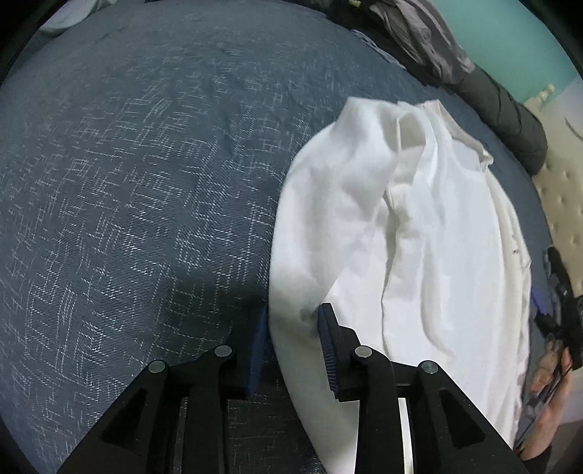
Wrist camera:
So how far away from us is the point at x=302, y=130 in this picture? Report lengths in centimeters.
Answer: approximately 16.4 centimeters
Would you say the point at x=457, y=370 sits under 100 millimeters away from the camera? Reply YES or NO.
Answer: NO
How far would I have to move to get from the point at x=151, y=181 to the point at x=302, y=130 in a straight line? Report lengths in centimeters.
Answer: approximately 12.0 centimeters
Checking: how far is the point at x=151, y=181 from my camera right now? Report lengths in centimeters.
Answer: approximately 11.4 centimeters
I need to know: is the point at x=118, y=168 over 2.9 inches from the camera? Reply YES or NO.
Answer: YES
